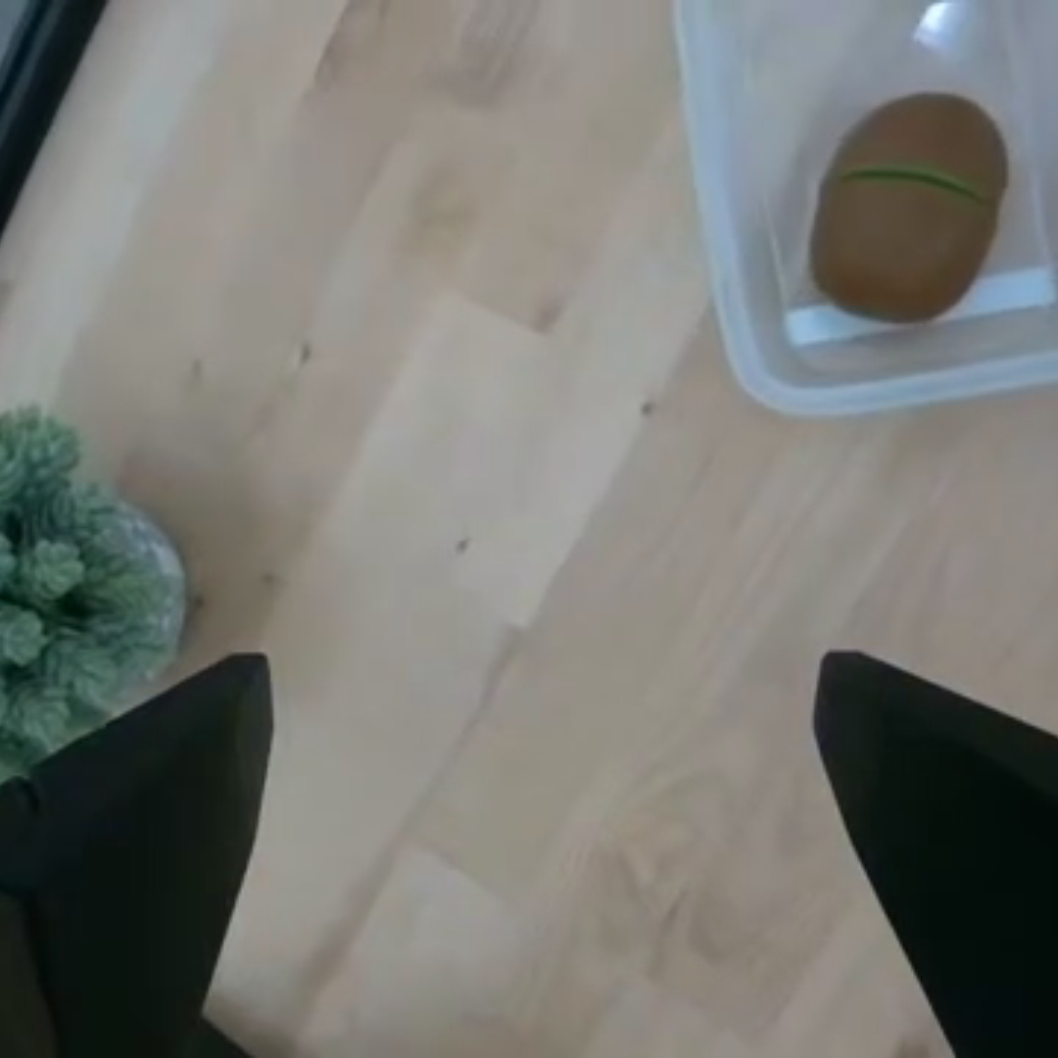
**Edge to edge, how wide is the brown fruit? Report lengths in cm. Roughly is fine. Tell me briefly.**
In reality, the brown fruit is 5cm wide.

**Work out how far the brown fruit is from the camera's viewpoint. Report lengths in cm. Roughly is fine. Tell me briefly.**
The brown fruit is at a depth of 27cm.

